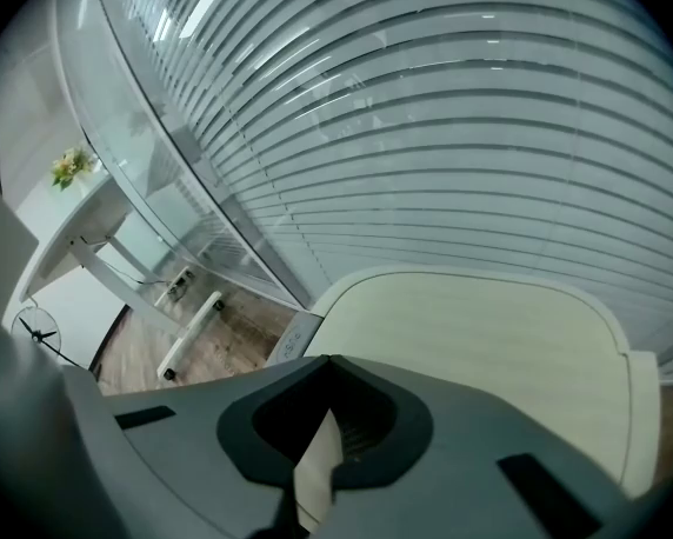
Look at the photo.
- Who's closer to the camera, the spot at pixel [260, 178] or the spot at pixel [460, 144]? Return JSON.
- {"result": "spot at pixel [460, 144]"}
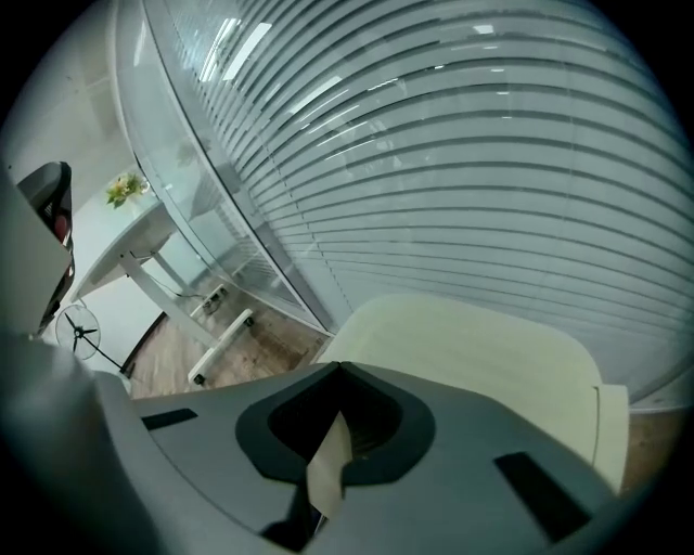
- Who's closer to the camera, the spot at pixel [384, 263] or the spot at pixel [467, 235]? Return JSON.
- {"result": "spot at pixel [467, 235]"}
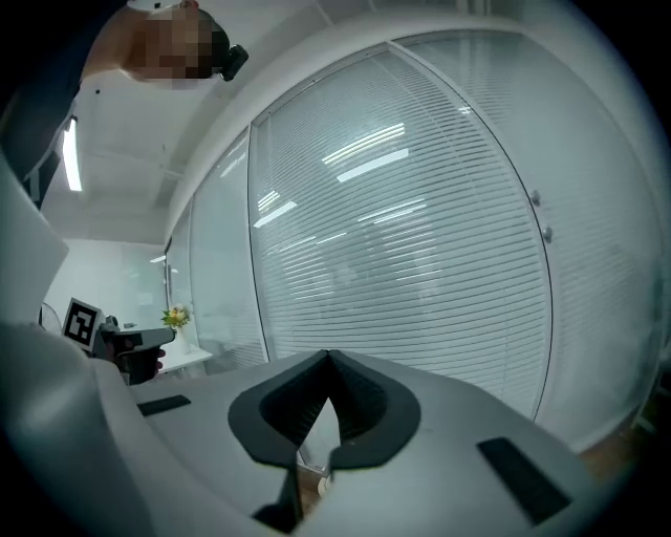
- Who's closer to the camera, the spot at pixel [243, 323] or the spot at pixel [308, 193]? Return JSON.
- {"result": "spot at pixel [308, 193]"}
